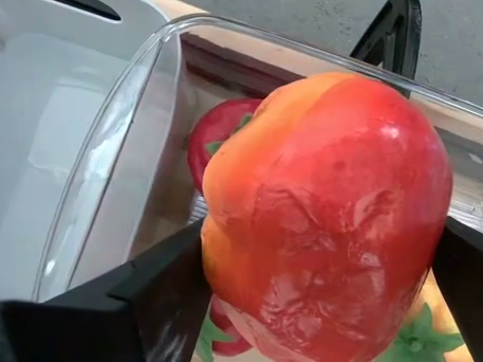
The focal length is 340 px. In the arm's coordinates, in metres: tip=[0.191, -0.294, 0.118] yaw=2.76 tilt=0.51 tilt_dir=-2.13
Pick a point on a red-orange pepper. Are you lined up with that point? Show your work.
Red-orange pepper: pixel (324, 214)
Where the gripper would land: (324, 231)
Gap right in the image ≈ -0.006 m
Gap up in the image ≈ 0.005 m
Image right, in the arm's axes = (cos(yaw), sin(yaw)) = (cos(2.76), sin(2.76)) = (-0.928, 0.372)
Image up, in the arm's axes = (-sin(yaw), cos(yaw)) = (-0.372, -0.928)
Move = gap right × image right + gap up × image up = -0.006 × (-0.928, 0.372) + 0.005 × (-0.372, -0.928) = (0.004, -0.007) m
Goal = tip + move = (0.191, -0.294) + (0.004, -0.007) = (0.195, -0.301) m
Length of the move = √(0.004² + (-0.007)²) = 0.008 m
Lined up (within 0.02 m)? 0.008 < 0.02, so yes
